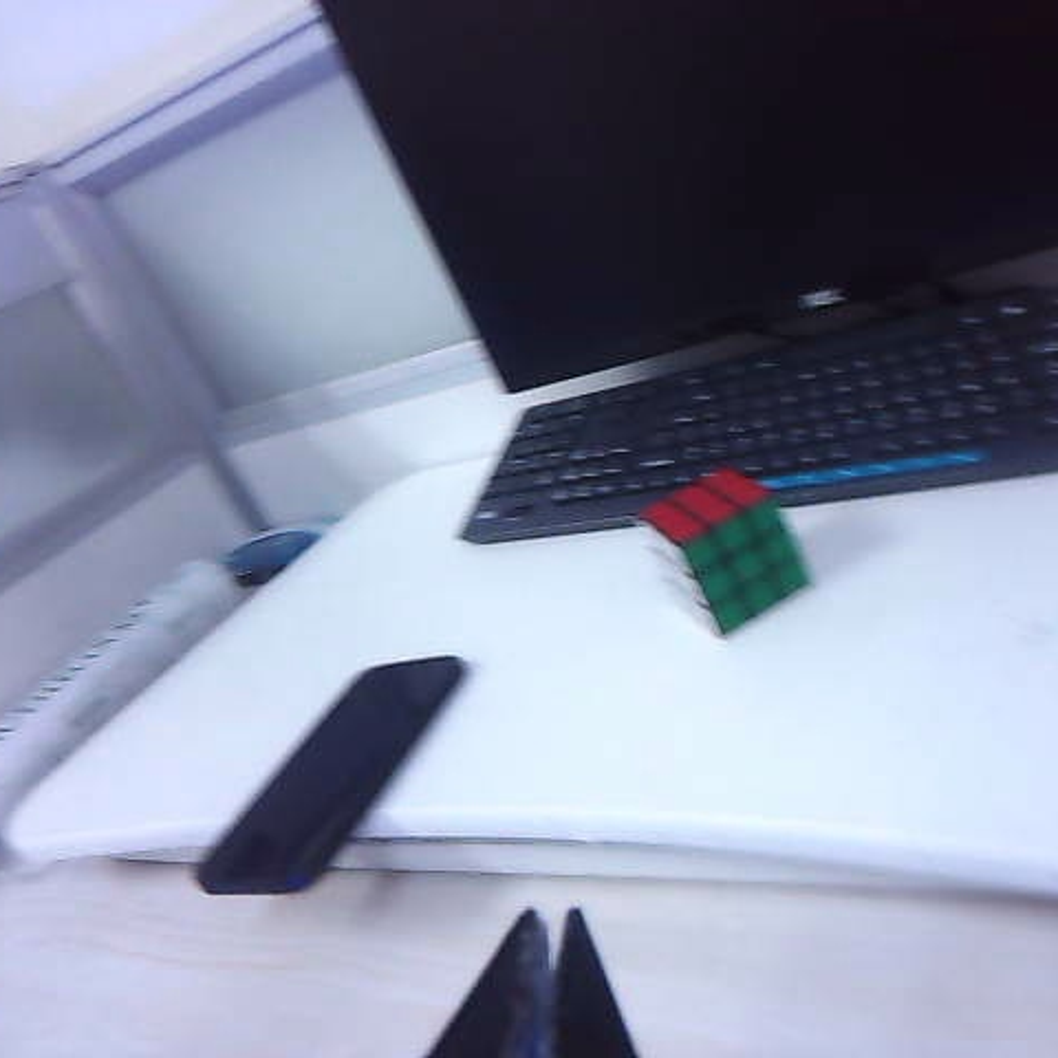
[request] If you slide a sheet of paper up over the printed photo from its bottom edge, which of the cube located at 726,549 or the phone located at 336,768 gets hidden first?
[reply] the phone
[request] Picture a shutter sliding up over the image from the bottom. Which gets covered first: the cube located at 726,549 or the phone located at 336,768?
[reply] the phone
[request] If this photo were mirrored left to right, would the phone located at 336,768 end up on the right half?
[reply] yes
[request] Measuring each object's horizontal distance from the right edge of the image, which is closer, the phone located at 336,768 or the cube located at 726,549?
[reply] the cube
